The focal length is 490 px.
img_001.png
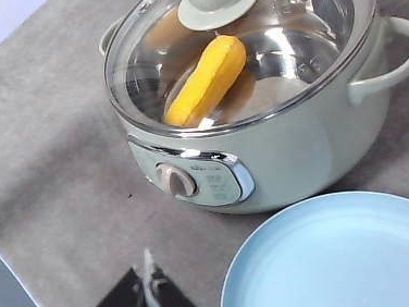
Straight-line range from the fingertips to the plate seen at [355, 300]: 12.0 inches.
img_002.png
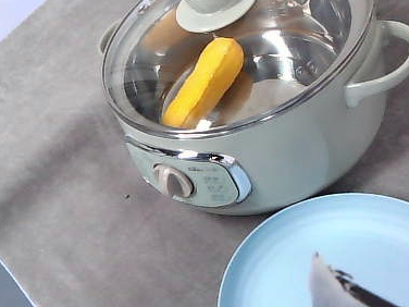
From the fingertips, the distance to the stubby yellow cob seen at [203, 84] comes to 14.7 inches.
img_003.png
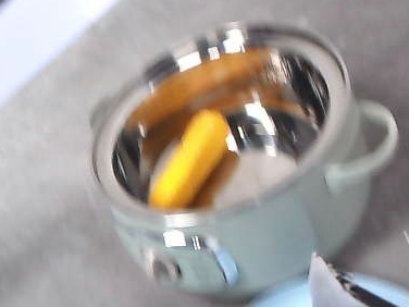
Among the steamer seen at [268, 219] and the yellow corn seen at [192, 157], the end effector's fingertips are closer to the steamer.
